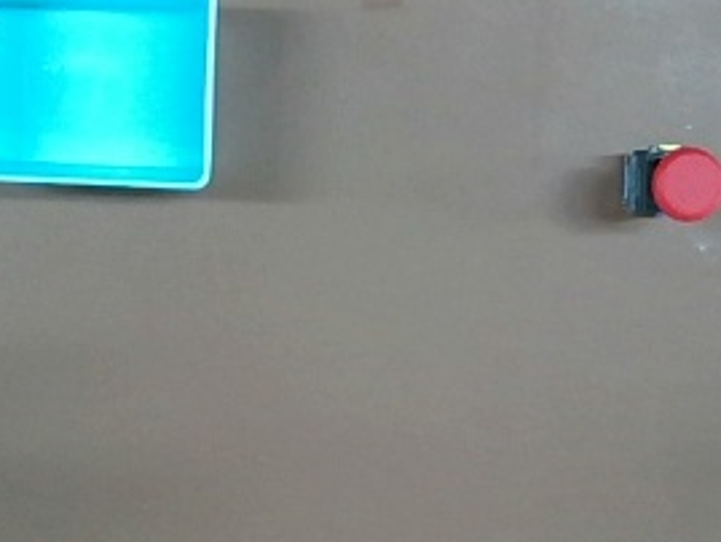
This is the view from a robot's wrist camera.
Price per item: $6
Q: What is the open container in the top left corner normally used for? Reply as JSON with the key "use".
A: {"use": "holding or storing things"}
Q: Looking at this photo, what's the depth of the point at <119, 269> in centimetres? No need to be exact.
A: 61
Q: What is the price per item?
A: The price per item is $6.
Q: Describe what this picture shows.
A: A bright cyan open container sits at the top left of a plain brownish-grey surface, with a round red button-like object on a dark base at the right edge.
